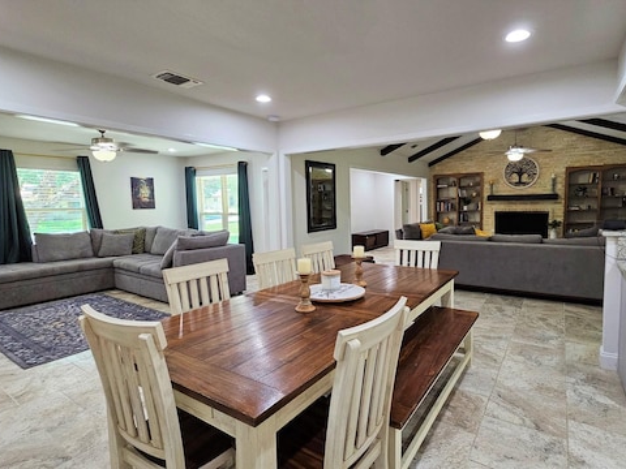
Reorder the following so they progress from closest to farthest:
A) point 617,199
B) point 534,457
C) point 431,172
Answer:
point 534,457 < point 617,199 < point 431,172

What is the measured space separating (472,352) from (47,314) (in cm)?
484

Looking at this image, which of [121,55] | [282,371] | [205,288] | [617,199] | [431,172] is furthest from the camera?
[431,172]

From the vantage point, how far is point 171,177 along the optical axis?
8.00 metres

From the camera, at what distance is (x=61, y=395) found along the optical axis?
260cm

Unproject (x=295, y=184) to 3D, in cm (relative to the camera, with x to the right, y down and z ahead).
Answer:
(-27, -83, 575)

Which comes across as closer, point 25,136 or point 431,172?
point 25,136

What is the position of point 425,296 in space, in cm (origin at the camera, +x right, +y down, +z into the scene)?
(70, 38, 210)

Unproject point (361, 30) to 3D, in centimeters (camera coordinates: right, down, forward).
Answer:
(36, -146, 248)

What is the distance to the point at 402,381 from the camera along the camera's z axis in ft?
5.63

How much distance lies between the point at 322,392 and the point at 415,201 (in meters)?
10.9

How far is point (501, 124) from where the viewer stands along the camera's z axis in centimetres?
350

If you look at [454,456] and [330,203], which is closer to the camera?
[454,456]

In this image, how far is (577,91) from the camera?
3101mm

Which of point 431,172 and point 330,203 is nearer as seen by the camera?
point 330,203

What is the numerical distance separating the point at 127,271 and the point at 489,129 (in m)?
5.31

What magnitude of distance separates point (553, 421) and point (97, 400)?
298cm

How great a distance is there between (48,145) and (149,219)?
2120mm

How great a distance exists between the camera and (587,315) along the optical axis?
3.75 m

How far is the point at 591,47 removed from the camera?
270 cm

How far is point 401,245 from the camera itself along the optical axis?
3.23m

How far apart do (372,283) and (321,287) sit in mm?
419

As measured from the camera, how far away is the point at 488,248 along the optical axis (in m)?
4.69
